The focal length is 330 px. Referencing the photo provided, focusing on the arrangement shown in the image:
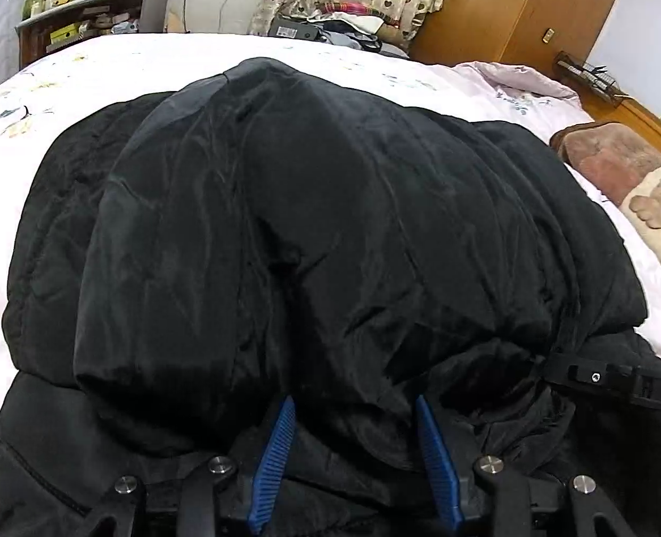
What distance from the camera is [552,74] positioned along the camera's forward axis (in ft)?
3.670

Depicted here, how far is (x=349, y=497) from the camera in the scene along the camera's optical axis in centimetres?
8.3

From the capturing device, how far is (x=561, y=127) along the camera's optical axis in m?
0.835

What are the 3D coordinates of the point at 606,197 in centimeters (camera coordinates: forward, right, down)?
(56.0, 63.9, -20.1)

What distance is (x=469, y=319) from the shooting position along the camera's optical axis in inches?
4.34

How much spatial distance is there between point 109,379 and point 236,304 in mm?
43

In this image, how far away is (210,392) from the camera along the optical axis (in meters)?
0.082

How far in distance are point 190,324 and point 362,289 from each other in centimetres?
5.2

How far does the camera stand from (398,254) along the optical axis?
109mm

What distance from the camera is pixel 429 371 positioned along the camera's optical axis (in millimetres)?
107

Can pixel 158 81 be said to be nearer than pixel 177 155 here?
No

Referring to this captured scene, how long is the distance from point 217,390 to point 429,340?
0.229 feet

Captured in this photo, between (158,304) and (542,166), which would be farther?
(542,166)

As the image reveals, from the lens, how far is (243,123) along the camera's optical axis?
0.408 feet

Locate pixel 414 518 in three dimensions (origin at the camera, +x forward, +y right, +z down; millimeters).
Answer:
(80, 26, 79)

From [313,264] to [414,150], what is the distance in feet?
0.248

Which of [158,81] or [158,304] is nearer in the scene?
[158,304]
